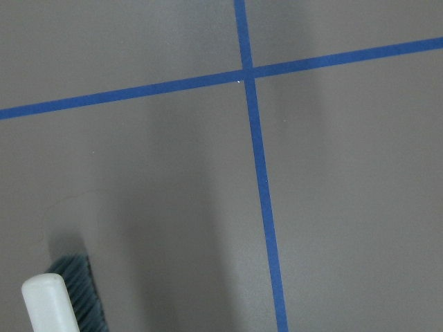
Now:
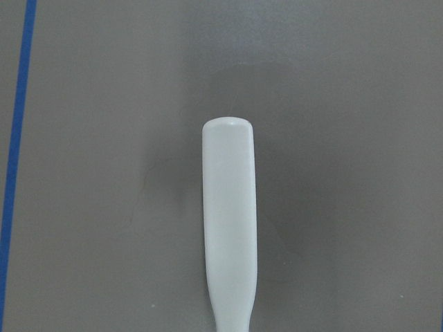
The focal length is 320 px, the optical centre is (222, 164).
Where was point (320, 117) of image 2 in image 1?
[148, 231]
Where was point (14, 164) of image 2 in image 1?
out of view
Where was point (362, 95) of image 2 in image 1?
[179, 204]
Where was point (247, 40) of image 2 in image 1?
[68, 175]
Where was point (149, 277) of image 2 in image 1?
out of view
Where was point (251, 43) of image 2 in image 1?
[72, 177]
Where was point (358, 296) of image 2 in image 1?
out of view
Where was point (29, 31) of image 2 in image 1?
out of view
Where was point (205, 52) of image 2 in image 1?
[35, 193]
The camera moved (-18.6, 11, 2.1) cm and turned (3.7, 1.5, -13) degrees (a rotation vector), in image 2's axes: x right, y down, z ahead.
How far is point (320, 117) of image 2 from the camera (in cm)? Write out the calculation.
Match in image 1: (148, 231)
Lens distortion: small
Without the rotation = (148, 231) rotated by (-3.7, -1.5, 13) degrees = (122, 233)
Parallax in x = 122 - 320 = -198 px
Pixels from centre = 122 - 222 = -100 px
Depth = (focal length · move right - pixels from centre · move ahead) / parallax = (320 · (-18.6) - (-100) · 2.1) / (-198) = (-5952 - (-210)) / (-198) = -5742 / (-198) = 29.0 cm
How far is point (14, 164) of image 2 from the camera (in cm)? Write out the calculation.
Match in image 1: out of view, so can't triangulate
Estimated depth ≈ 30.5 cm
